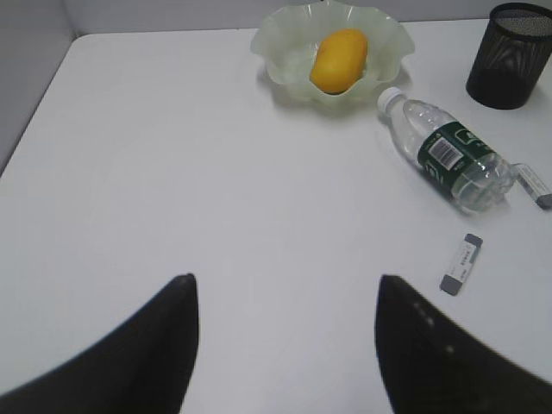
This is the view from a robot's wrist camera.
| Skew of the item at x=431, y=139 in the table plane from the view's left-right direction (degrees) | 60 |
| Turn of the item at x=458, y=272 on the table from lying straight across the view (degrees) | 54 |
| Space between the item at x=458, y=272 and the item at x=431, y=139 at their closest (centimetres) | 2.7 |
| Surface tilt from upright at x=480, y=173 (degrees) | 55 |
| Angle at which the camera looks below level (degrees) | 52 |
